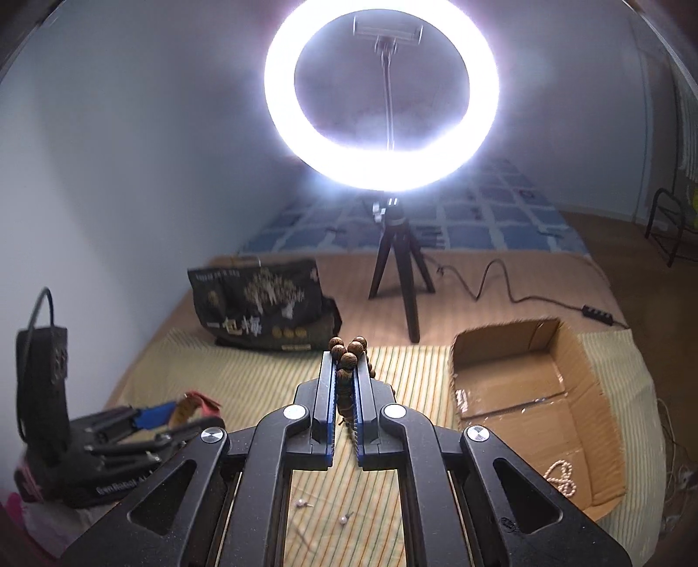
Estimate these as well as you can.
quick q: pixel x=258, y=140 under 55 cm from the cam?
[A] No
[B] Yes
A
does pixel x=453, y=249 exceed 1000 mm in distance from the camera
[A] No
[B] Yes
A
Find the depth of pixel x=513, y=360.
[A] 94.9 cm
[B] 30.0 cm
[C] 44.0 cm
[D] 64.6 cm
B
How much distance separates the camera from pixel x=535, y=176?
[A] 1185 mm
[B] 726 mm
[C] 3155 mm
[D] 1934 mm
A
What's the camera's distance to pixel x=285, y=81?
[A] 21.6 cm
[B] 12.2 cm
A
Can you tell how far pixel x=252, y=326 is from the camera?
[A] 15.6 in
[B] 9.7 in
A
